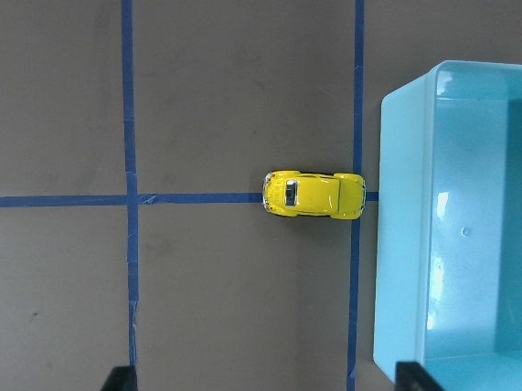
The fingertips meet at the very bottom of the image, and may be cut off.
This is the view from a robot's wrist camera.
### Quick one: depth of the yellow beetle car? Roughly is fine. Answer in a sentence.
The distance between the camera and the yellow beetle car comes out to 0.41 m.

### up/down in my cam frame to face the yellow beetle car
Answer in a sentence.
To face the yellow beetle car head-on, the arm should shift in its camera frame up.

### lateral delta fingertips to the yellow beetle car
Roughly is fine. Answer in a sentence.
I need to move sideways to line up with the yellow beetle car, and the move is 0.05 m right.

